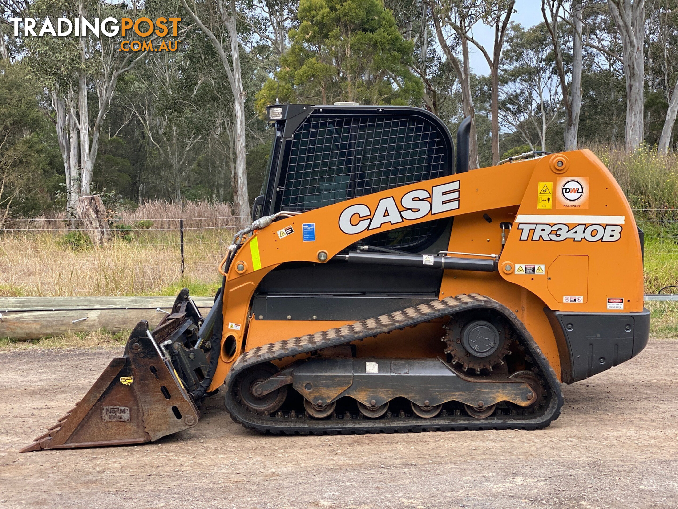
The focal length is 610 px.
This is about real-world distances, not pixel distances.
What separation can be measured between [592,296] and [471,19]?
793 inches

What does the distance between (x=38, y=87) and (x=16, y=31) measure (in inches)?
106

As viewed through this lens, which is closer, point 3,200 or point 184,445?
point 184,445

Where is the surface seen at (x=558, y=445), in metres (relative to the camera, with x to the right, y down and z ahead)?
(1.51, 1.32, 4.20)

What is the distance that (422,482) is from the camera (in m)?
3.64

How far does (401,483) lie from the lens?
3631mm

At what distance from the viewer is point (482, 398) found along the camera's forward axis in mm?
4449

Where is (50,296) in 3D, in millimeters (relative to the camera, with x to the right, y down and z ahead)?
(-4522, 651, 9555)

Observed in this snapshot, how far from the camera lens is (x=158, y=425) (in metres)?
4.42

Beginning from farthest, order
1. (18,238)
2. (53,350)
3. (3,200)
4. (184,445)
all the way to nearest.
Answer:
1. (3,200)
2. (18,238)
3. (53,350)
4. (184,445)

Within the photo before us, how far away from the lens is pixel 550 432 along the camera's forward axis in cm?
448

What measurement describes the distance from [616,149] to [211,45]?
2177 cm

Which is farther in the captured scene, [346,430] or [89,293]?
[89,293]

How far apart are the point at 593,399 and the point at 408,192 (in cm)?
264

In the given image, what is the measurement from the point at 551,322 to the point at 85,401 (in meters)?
3.49

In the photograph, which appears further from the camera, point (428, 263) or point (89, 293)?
point (89, 293)

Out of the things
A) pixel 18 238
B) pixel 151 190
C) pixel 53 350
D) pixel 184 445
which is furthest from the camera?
pixel 151 190

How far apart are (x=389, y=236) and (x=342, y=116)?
3.31 ft

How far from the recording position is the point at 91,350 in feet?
25.2

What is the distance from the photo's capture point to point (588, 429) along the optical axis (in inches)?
180

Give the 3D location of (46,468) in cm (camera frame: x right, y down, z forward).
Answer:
(-194, 141, 403)

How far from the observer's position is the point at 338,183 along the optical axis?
15.8 ft

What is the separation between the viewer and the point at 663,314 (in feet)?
28.5
